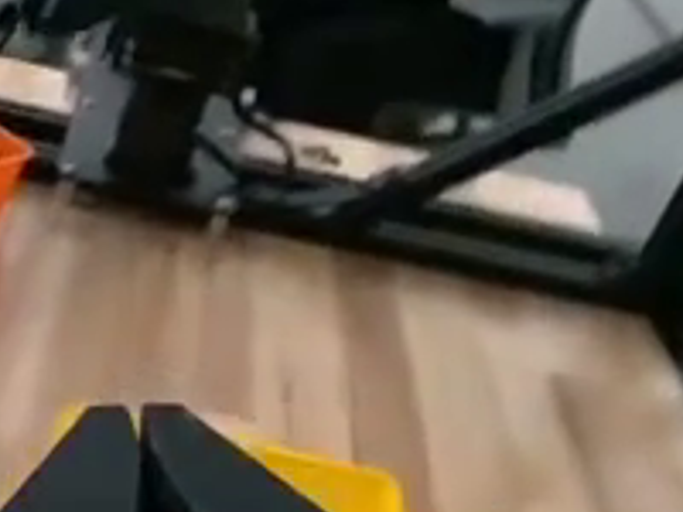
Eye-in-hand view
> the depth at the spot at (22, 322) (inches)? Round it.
The camera is 25 in from the spot at (22, 322).
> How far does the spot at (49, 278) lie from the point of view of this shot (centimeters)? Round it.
Maybe 68 cm.
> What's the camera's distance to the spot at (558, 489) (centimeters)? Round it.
68 cm, roughly.
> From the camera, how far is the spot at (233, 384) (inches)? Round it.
The camera is 26 in from the spot at (233, 384).
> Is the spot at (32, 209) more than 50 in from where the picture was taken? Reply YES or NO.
NO
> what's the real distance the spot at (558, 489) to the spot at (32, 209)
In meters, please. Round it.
I get 0.37 m.
